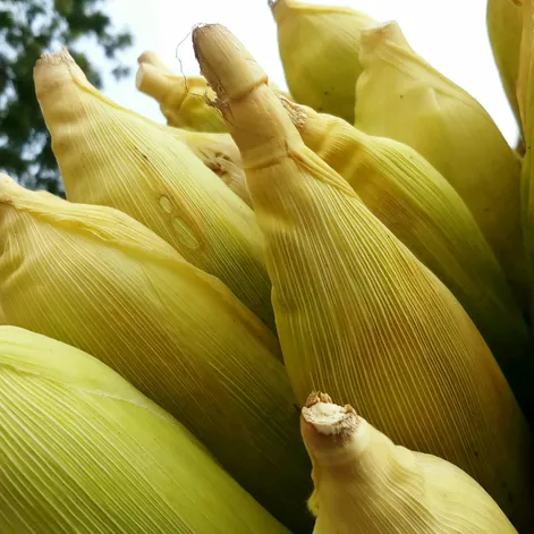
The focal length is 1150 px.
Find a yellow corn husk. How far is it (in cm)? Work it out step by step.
Position in the image: (445, 138)
Edges: (363, 32), (524, 295)
Apparent span = √((524 - 363)² + (295 - 32)²) = 308 px
True span ≈ 13.5 cm
Depth = focal length × true span / apparent span = 1150 × 13.5 / 308 = 50.4 cm
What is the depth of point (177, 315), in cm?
42.5
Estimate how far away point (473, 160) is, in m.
0.50
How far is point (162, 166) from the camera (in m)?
0.47
